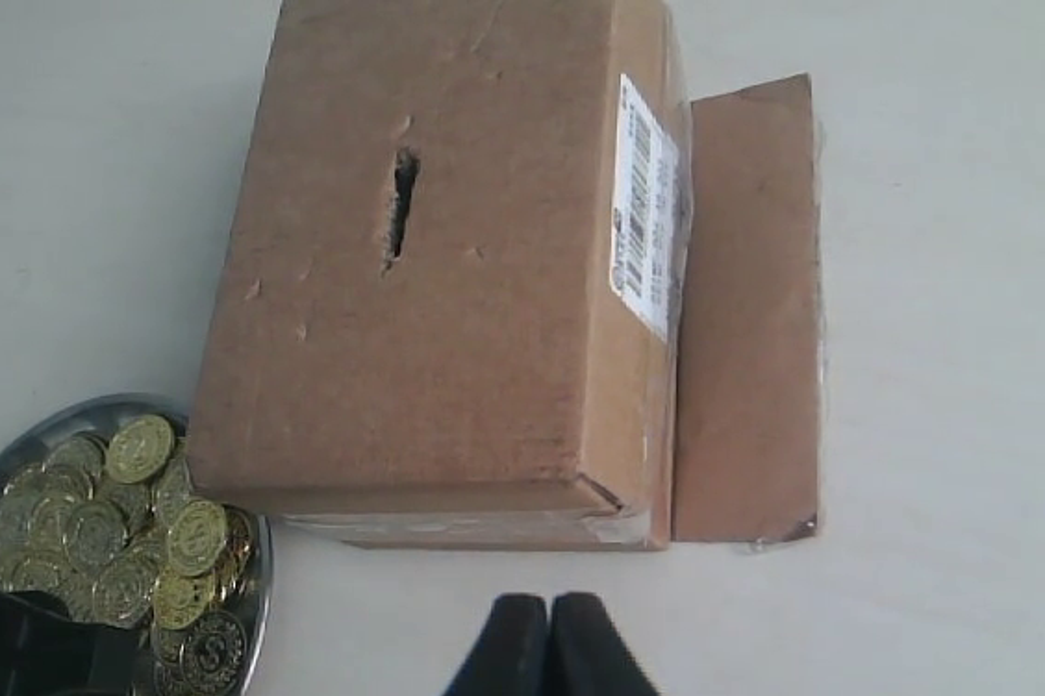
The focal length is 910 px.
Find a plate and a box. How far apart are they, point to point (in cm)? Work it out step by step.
Plate: pixel (252, 613), depth ≈ 37.3 cm
Box: pixel (438, 278), depth ≈ 27.4 cm
Gap across the image ≈ 15.0 cm
Depth gap = 37.3 - 27.4 = 9.9 cm
Distance = √(gap across the image² + depth gap²) = √(15.0² + 9.9²) = 18.0 cm
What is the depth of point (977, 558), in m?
0.293
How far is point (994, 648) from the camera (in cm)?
28.3
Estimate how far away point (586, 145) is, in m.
0.271
